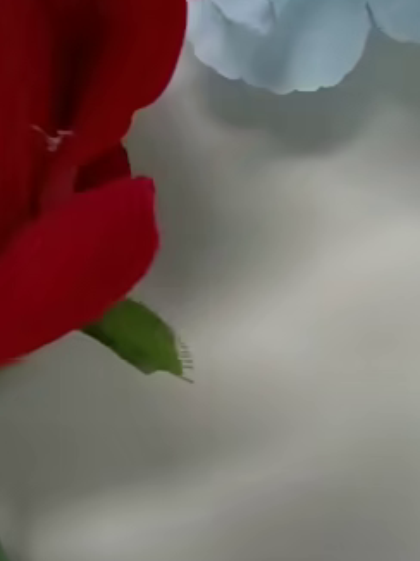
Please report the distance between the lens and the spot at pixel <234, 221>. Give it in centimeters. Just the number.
12.5
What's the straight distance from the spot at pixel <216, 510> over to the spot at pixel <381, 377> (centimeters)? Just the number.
3.9
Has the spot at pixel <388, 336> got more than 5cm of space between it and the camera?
yes
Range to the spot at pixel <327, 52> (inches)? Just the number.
4.4
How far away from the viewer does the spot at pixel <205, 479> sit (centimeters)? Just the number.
11.9
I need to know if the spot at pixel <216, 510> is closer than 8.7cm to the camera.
no
